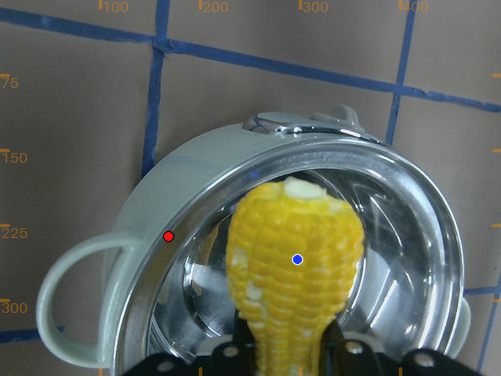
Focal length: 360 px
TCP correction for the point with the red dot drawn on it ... Left 0.053 meters and up 0.033 meters
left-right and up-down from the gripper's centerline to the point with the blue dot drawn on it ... Right 0.002 meters and up 0.039 meters
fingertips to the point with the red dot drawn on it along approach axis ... 0.020 meters
